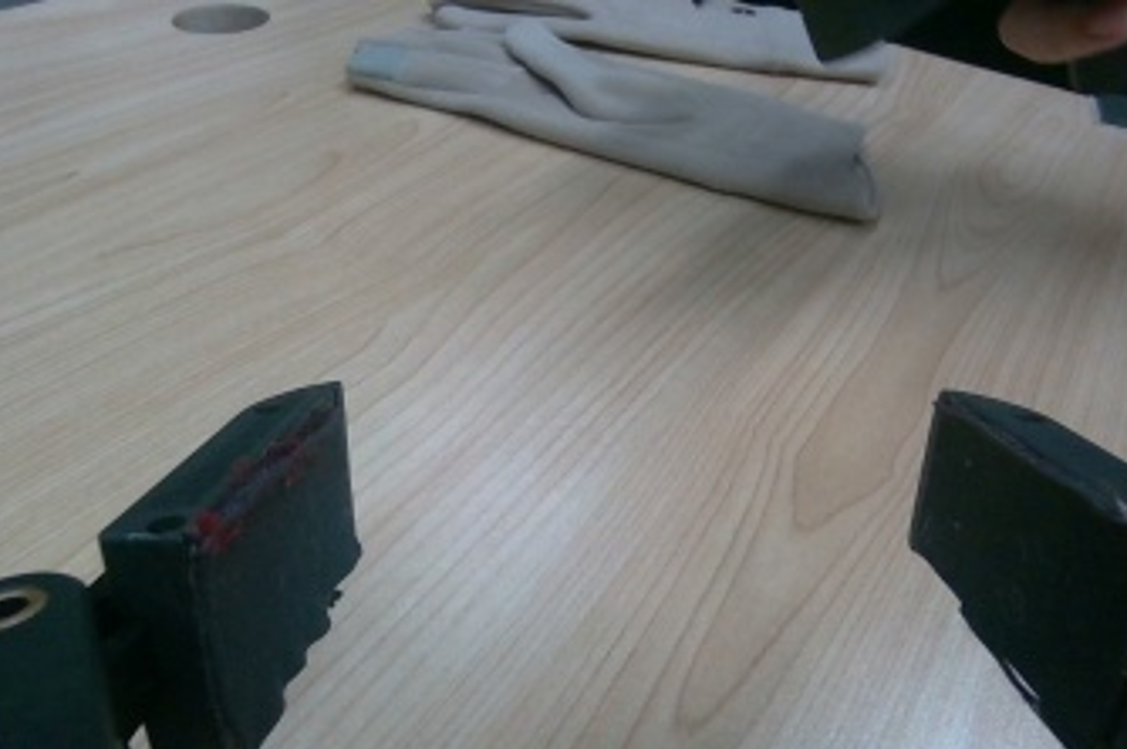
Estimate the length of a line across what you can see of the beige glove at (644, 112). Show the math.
Physical size ≈ 22.8 cm
Edge pixels: (382, 37), (868, 177)
Size in the image = √((868 − 382)² + (177 − 37)²) = 506 px
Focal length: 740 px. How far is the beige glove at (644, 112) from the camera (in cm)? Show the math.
Distance from the camera = focal length × physical size / size in the image = 740 × 22.8 / 506 = 33.3 cm
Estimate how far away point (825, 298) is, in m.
0.244
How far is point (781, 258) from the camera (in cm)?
26.0
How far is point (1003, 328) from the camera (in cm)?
23.8
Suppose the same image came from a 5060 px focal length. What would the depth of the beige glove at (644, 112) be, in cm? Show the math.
Distance from the camera = focal length × physical size / size in the image = 5060 × 22.8 / 506 = 228.0 cm
